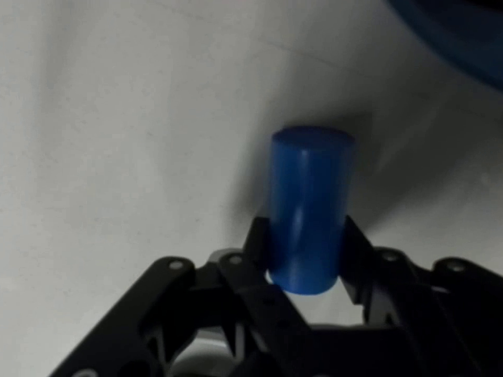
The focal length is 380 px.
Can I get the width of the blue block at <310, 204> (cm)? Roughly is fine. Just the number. 3
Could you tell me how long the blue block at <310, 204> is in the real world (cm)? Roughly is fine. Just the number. 6
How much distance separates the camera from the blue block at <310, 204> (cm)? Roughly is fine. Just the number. 14
